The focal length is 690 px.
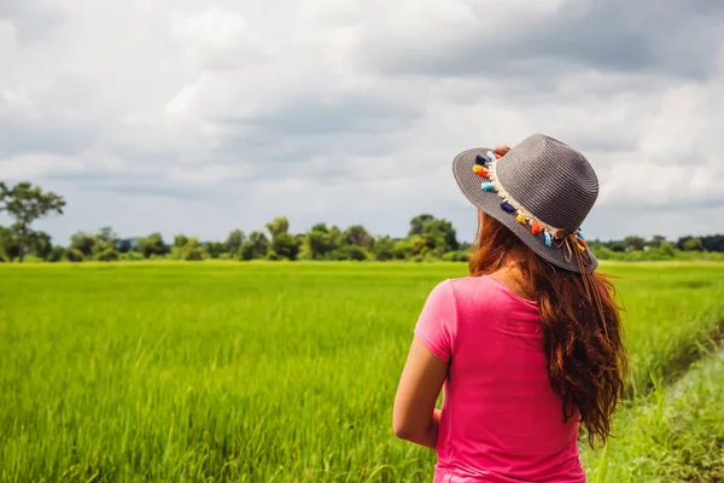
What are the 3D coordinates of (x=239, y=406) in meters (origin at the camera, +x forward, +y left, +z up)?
(3.63, 0.65, -0.87)

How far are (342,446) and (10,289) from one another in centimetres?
1400

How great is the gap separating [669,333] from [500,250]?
7.24 m

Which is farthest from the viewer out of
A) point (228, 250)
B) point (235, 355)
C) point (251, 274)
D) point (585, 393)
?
point (228, 250)

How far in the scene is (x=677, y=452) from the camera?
12.4 feet

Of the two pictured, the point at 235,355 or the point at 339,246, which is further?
the point at 339,246

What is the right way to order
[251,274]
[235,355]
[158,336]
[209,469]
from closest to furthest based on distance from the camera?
1. [209,469]
2. [235,355]
3. [158,336]
4. [251,274]

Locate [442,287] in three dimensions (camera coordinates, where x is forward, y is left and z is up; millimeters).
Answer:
(1377, -161, -93)

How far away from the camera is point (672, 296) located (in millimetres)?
13570

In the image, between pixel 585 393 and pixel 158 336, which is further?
pixel 158 336

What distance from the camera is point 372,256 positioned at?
146 ft

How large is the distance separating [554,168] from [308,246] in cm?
4322

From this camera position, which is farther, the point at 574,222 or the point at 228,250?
the point at 228,250

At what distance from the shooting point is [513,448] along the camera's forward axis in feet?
4.83

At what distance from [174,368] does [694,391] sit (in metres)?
3.77

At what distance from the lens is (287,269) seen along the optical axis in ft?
91.0

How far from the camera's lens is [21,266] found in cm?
2989

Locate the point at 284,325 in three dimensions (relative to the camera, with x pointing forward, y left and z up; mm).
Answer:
(7672, 871, -938)

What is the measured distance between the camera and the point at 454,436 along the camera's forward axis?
1.48 meters

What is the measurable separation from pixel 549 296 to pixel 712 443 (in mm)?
2914

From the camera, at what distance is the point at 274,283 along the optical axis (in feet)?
59.7

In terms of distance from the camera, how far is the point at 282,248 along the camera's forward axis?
43.8 m

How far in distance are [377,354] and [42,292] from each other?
34.7ft
